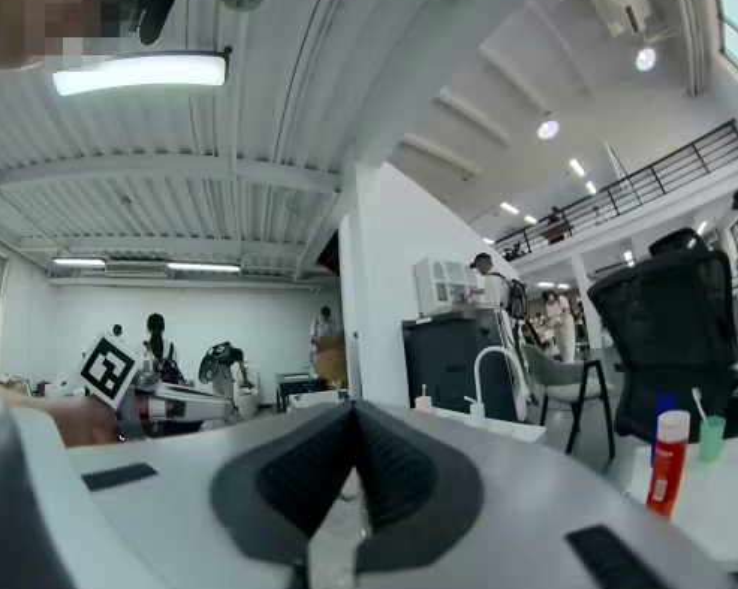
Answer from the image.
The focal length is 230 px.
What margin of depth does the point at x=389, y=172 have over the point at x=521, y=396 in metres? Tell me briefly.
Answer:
2.01 m farther.
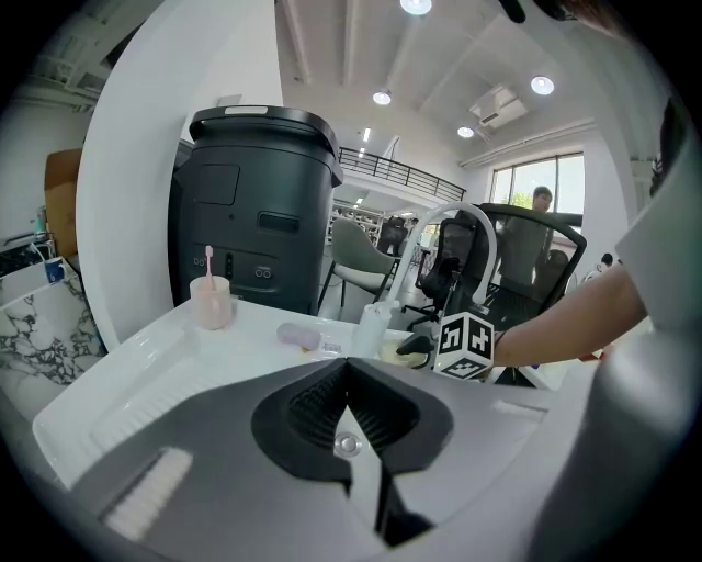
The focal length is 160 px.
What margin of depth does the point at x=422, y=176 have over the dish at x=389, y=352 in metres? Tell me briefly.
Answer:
4.87 m farther.
